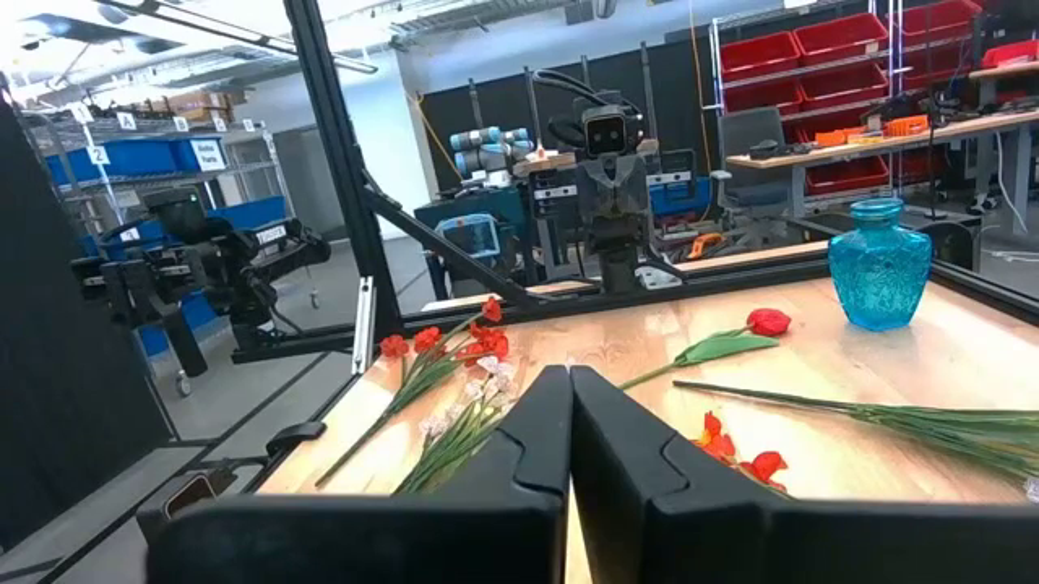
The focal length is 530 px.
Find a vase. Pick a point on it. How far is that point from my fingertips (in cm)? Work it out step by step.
Where the fingertips would meet: at (572, 385), depth: about 10.9 cm
Vase: at (880, 261), depth: about 50.5 cm
Ahead = object depth - fingertip depth = 50.5 - 10.9 = 39.6 cm
Right of the fingertips: about 33.7 cm
Down from the fingertips: about -5.1 cm
Straight-line distance = sqrt(ahead^2 + right^2 + down^2) = sqrt(39.6^2 + 33.7^2 + (-5.1)^2) = 52.2 cm
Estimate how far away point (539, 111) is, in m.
4.89
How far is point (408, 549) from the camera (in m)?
0.04
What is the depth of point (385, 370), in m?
0.70
